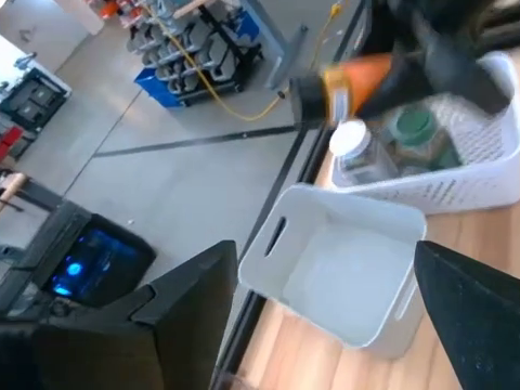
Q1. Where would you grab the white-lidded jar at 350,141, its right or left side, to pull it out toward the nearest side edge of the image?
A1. right

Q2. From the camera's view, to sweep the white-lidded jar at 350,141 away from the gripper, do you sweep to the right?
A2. yes

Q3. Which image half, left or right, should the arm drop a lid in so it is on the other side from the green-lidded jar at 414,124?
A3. left

